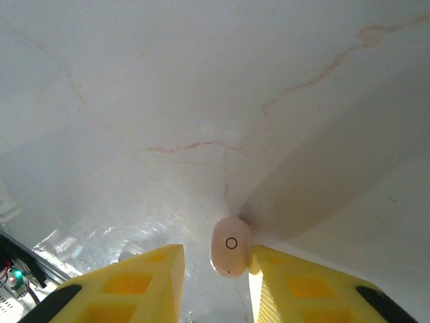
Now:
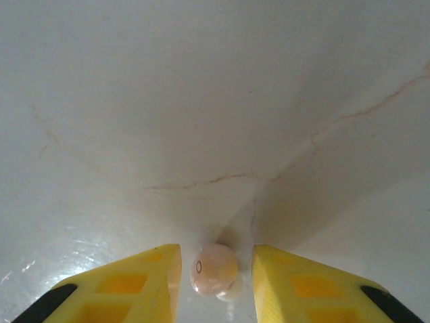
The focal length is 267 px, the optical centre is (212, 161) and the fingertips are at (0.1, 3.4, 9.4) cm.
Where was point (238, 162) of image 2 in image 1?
[206, 129]
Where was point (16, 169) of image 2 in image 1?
[60, 127]
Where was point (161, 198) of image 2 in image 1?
[155, 159]
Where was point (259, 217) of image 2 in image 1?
[230, 186]
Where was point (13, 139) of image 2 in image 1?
[57, 101]
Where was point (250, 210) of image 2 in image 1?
[221, 178]
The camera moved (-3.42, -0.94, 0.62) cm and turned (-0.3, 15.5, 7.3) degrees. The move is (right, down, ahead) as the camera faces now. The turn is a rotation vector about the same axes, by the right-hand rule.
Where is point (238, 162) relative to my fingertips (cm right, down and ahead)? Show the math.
In image 1: (206, 129)
Lens distortion: small
With the camera's turn undone = (206, 129) rotated by (0.3, -15.5, -7.3) degrees = (127, 132)
Disparity in x = 127 − 238 = -111 px
Pixels from centre = 127 − 212 = -85 px
Depth = (focal length × move right − pixels from centre × move ahead) / disparity = (267 × (-3.42) − (-85) × 0.62) / (-111) = (-913.14 − (-52.7)) / (-111) = -860.44 / (-111) = 7.8 cm
Right of the camera = (x − centre x) × depth / focal length = (238 − 212) × 7.8 / 267 = 0.8 cm
Down from the camera = (y − centre y) × depth / focal length = (162 − 161) × 7.8 / 267 = 0.0 cm
From the fingertips = (right, down, depth) − fingertips = (0.8, 0.0, 7.8) − (0.1, 3.4, 9.4) = (0.7, -3.4, -1.6) cm
Would the fingertips close on that exact spot? no
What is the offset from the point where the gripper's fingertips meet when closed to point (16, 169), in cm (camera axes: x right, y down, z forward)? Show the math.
In image 1: (60, 127)
Lens distortion: small
With the camera's turn undone = (60, 127) rotated by (0.3, -15.5, -7.3) degrees = (-61, 147)
Disparity in x = -61 − 16 = -77 px
Pixels from centre = -61 − 212 = -273 px
Depth = (focal length × move right − pixels from centre × move ahead) / disparity = (267 × (-3.42) − (-273) × 0.62) / (-77) = (-913.14 − (-169.26)) / (-77) = -743.88 / (-77) = 9.7 cm
Right of the camera = (x − centre x) × depth / focal length = (16 − 212) × 9.7 / 267 = -7.1 cm
Down from the camera = (y − centre y) × depth / focal length = (169 − 161) × 9.7 / 267 = 0.3 cm
From the fingertips = (right, down, depth) − fingertips = (-7.1, 0.3, 9.7) − (0.1, 3.4, 9.4) = (-7.2, -3.1, 0.3) cm
Would the fingertips close on that exact spot? no
